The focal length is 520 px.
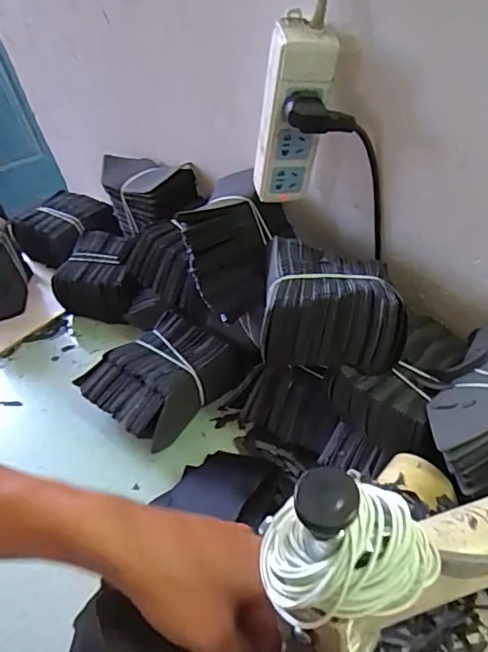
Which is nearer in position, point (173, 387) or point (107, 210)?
point (173, 387)

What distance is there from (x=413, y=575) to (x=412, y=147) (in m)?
0.369

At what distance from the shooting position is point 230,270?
57.4cm

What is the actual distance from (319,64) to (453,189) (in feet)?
0.528

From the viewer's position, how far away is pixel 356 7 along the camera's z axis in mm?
415

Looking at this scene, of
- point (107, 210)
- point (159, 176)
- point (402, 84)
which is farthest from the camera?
point (107, 210)

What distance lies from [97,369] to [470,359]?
428 millimetres

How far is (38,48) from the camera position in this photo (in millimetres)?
859

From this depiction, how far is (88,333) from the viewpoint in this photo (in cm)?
80.9

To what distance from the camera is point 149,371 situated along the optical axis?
0.630 meters

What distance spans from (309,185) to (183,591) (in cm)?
42.2

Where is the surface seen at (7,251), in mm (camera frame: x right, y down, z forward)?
(-333, -111, 821)

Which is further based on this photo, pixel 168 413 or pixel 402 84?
pixel 168 413

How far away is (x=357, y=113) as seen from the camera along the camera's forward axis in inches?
18.64

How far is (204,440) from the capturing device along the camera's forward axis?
0.641m

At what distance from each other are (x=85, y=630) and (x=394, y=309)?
0.406 metres

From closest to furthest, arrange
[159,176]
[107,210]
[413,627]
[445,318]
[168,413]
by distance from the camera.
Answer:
[413,627]
[445,318]
[168,413]
[159,176]
[107,210]

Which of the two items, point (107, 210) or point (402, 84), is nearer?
point (402, 84)

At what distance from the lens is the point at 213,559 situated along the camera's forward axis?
295 millimetres

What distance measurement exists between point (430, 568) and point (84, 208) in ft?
2.725

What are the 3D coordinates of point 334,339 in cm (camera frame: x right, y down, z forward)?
(8.7, 1.1, 48.1)

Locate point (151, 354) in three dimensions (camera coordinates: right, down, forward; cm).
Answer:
(-10.5, 3.2, 65.5)

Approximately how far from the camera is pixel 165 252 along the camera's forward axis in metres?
0.680
